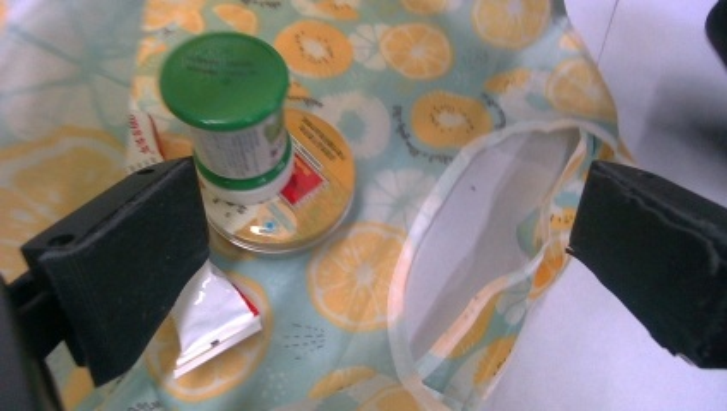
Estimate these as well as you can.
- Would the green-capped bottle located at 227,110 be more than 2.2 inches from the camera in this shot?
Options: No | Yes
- Yes
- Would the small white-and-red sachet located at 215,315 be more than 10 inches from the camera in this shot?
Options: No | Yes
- No
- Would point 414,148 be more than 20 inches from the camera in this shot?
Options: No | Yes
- No
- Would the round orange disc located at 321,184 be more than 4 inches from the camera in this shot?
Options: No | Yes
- Yes
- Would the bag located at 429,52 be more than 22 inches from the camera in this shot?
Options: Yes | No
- No
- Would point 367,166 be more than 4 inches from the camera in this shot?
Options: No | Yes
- Yes
